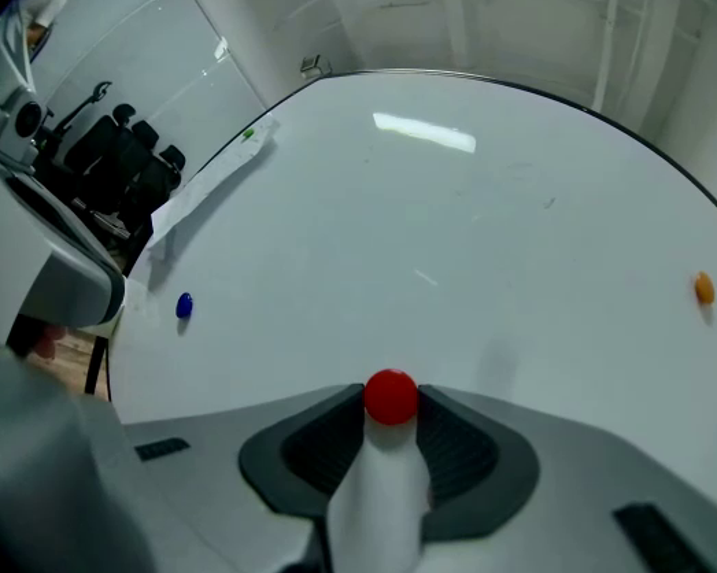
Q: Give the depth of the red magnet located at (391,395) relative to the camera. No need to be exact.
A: 11 cm.
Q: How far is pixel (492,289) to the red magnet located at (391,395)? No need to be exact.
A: 8 cm.
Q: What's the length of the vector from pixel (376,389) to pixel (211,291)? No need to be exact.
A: 19 cm.
